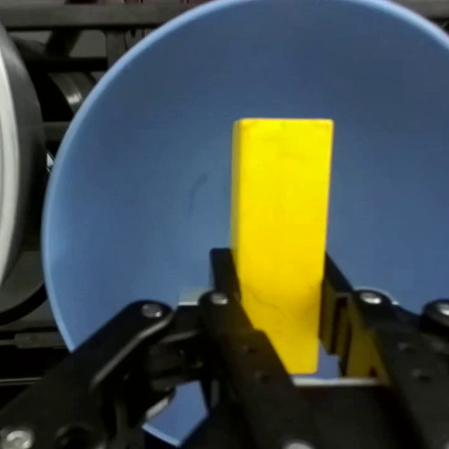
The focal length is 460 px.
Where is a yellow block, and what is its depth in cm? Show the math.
Position in the image: (283, 212)
Edges: (231, 245), (325, 247)
Span in the image = √((325 - 231)² + (247 - 245)²) = 94 px
Actual span ≈ 3.0 cm
Depth = focal length · actual span / span in the image = 460 · 3.0 / 94 = 14.7 cm
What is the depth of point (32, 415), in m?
0.085
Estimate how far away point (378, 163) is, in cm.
20.6
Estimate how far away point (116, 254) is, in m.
0.199
